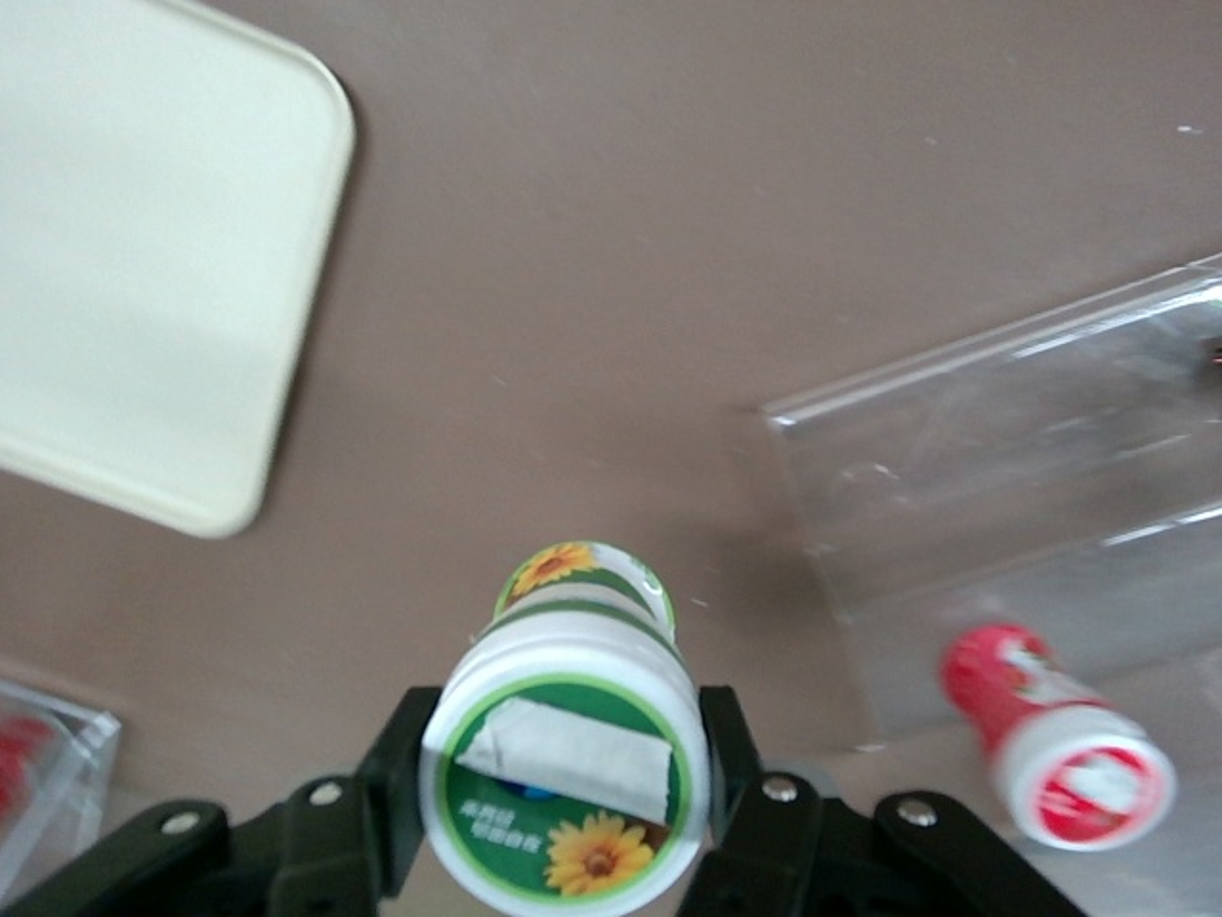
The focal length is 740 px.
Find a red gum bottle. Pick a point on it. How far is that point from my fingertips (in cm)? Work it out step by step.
Where the fingertips would meet: pixel (573, 712), depth ≈ 15.5 cm
Red gum bottle: pixel (1060, 757), depth ≈ 26.7 cm
Forward = object depth - fingertip depth = 26.7 - 15.5 = 11.2 cm
Right of the fingertips ≈ 17.1 cm
Down from the fingertips ≈ 5.6 cm
Straight-line distance = sqrt(forward^2 + right^2 + down^2) = sqrt(11.2^2 + 17.1^2 + 5.6^2) = 21.2 cm
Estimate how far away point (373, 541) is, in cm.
43.4
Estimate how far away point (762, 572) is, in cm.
43.6
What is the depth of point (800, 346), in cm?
39.5
